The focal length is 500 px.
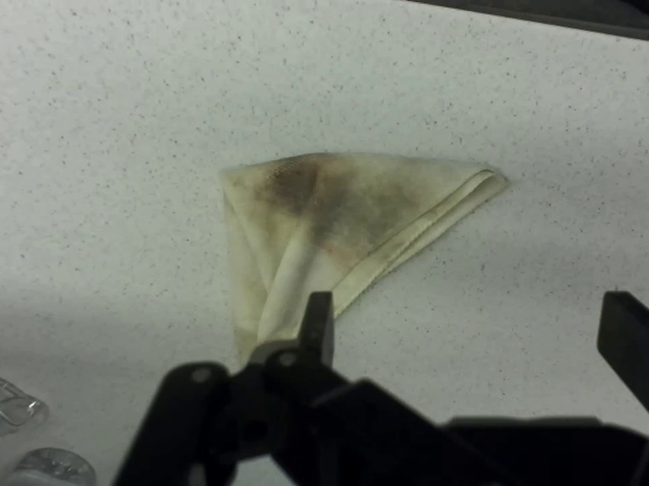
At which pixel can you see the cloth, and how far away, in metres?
(353, 216), 0.365 metres

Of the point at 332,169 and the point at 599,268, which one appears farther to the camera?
the point at 599,268

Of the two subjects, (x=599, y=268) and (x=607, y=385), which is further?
(x=607, y=385)

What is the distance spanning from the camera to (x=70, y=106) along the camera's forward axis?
35.1 centimetres

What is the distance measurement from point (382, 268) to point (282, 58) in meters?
0.169

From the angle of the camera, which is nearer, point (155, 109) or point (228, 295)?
point (155, 109)

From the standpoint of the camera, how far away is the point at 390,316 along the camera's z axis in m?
0.415

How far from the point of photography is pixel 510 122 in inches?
13.09

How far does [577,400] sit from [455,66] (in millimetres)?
330

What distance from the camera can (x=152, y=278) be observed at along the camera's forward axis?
41.0 centimetres

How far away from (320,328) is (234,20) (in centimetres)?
25.3

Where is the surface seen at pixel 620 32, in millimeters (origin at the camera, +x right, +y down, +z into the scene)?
(194, -139, 310)

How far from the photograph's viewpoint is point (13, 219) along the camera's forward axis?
1.290ft

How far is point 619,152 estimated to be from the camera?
0.335 meters

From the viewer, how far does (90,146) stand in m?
0.363

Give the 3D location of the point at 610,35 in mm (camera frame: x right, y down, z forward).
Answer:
(182, -133, 302)

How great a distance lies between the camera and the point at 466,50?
1.030 feet
